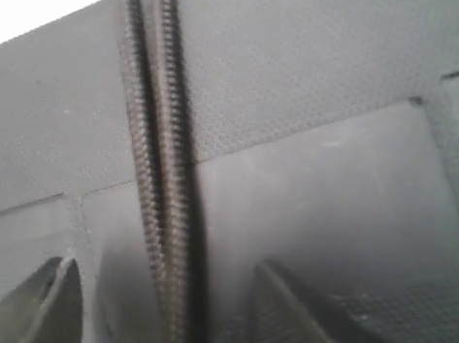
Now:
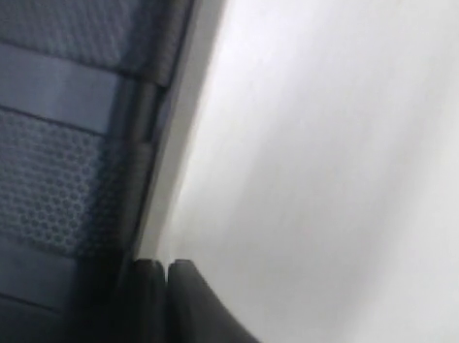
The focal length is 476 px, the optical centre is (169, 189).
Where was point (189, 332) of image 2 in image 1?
on the gripper
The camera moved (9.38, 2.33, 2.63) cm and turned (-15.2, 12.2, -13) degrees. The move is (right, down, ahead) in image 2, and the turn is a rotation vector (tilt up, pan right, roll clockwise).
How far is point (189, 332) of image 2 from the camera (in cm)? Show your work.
Match in image 1: it moves with the camera, so can't triangulate
Estimated depth ≈ 8.1 cm
